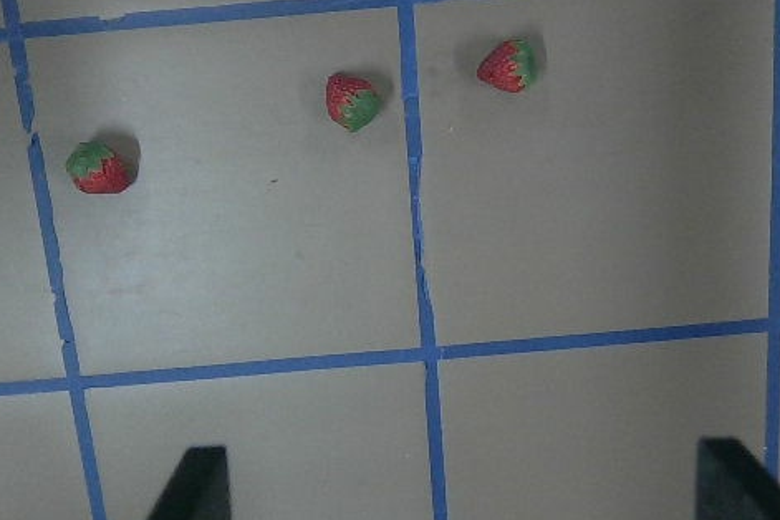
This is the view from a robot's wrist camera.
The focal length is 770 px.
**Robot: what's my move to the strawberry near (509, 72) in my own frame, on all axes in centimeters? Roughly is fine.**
right 5 centimeters, up 9 centimeters, forward 31 centimeters

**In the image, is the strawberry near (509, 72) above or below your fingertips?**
above

